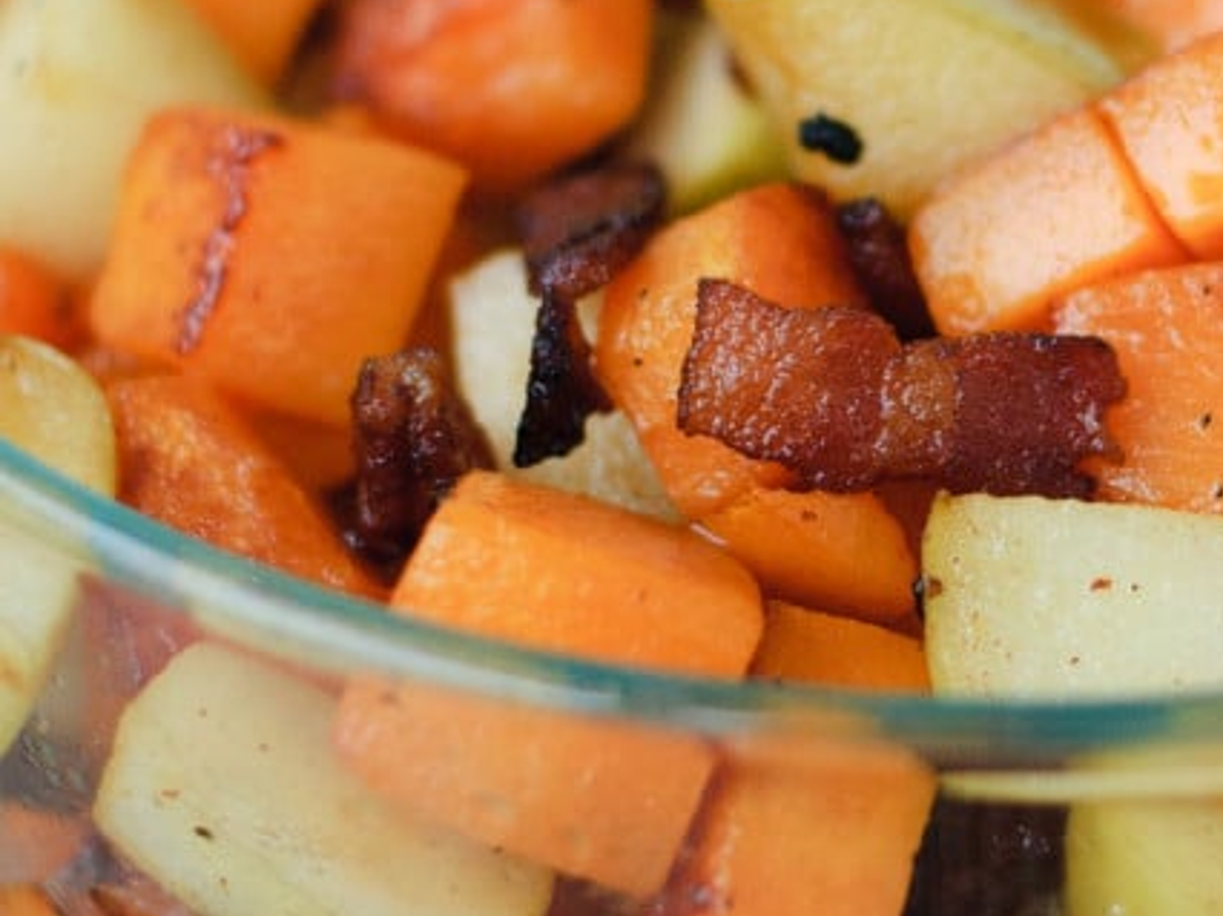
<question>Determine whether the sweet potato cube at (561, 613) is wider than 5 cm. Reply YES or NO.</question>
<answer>NO</answer>
